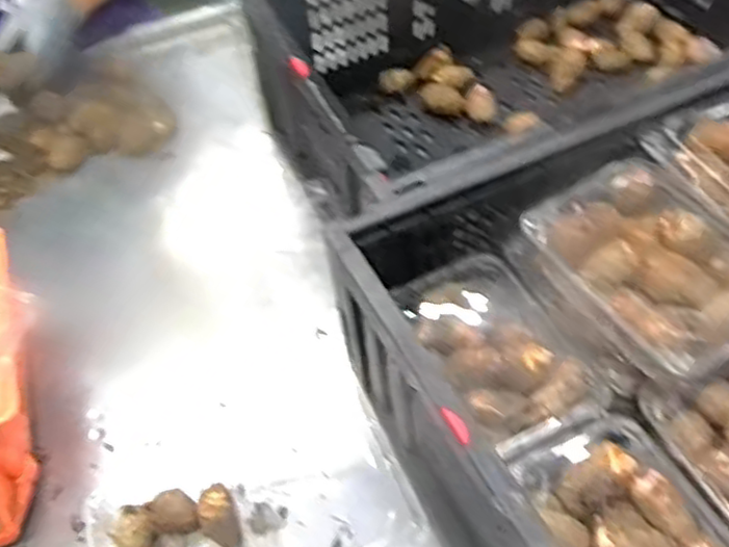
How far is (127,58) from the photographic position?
1.034 m

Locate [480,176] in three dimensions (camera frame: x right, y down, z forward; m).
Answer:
(0.095, -0.081, 0.589)

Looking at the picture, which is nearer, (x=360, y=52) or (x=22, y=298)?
(x=22, y=298)

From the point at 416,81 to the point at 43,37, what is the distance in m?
0.471

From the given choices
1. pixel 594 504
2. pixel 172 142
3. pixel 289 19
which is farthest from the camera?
pixel 172 142

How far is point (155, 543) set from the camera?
0.621m

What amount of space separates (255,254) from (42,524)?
370mm

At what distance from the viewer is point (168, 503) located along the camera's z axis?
62.5 cm

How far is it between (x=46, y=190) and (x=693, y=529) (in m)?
0.780

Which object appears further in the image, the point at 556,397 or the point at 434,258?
the point at 434,258

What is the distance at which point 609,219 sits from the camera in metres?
0.580

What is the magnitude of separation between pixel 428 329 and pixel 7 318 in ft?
1.248

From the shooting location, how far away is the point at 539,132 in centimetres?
61.5

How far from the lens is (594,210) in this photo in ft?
1.909

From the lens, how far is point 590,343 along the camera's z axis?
1.921 ft

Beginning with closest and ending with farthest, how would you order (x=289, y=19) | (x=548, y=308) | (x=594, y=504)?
(x=594, y=504)
(x=548, y=308)
(x=289, y=19)

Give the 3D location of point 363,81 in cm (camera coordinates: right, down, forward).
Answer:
(-0.3, -25.4, 93.5)

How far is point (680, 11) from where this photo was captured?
94.7 cm

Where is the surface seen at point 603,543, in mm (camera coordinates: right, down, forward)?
(159, 179, 487)

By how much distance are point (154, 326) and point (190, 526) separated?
0.240 m

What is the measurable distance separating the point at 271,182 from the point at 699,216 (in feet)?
1.767

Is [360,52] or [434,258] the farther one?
[360,52]

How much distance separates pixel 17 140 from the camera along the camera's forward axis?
0.898 m
